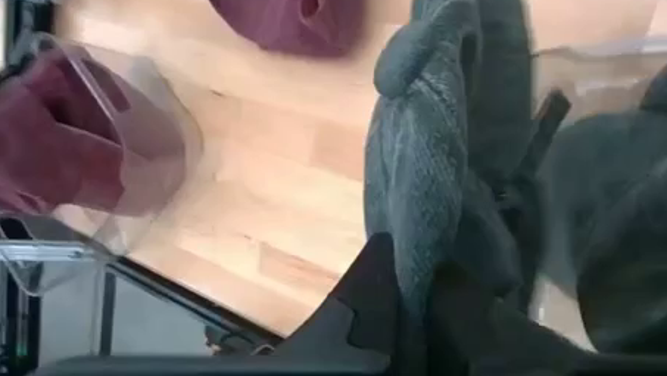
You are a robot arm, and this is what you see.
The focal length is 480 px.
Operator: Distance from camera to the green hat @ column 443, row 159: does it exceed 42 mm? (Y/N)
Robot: Y
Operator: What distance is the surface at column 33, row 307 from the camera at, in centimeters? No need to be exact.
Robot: Approximately 77 cm
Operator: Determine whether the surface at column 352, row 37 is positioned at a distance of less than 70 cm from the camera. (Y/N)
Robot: Y
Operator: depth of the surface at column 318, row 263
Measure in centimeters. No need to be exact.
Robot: Approximately 48 cm
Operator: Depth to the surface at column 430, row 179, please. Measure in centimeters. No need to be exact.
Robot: Approximately 9 cm
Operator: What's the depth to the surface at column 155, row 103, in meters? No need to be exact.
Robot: Approximately 0.54 m
